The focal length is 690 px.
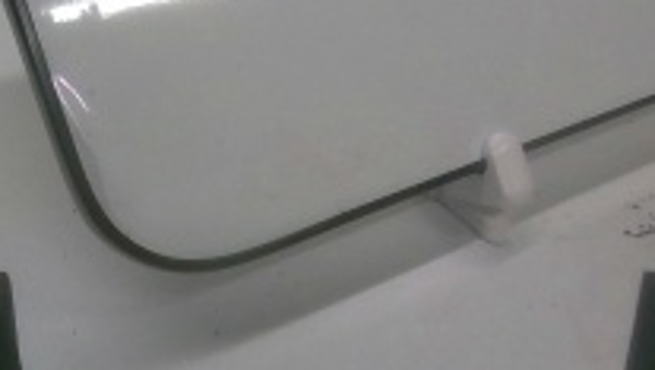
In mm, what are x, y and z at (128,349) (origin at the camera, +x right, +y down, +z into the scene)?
(-55, 45, 180)

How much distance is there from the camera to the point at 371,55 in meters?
0.198

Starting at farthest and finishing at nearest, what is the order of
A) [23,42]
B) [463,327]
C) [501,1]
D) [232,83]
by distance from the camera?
[501,1], [463,327], [232,83], [23,42]

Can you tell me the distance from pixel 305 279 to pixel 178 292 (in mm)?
38

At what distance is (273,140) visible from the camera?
18.1cm

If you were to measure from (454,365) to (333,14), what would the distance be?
0.333 ft

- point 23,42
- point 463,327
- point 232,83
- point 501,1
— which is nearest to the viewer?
point 23,42

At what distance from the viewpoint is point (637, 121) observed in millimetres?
297

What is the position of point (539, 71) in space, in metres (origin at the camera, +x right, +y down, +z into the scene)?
(0.066, -0.035, 0.231)

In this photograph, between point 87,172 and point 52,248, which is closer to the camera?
point 87,172

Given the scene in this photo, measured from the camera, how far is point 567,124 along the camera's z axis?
236mm

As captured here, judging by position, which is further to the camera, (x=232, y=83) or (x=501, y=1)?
(x=501, y=1)

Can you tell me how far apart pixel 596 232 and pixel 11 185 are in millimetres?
198

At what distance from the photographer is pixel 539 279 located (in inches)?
8.67

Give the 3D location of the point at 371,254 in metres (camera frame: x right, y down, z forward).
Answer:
(0.014, 0.022, 0.220)

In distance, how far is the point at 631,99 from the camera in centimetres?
25.3

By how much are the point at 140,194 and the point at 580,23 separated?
159mm

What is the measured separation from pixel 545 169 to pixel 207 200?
5.69 inches

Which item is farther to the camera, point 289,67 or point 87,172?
point 289,67

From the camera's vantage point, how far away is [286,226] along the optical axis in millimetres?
181

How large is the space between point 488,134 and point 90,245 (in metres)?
0.128

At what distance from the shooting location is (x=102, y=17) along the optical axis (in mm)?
161

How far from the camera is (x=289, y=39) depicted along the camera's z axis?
0.610ft
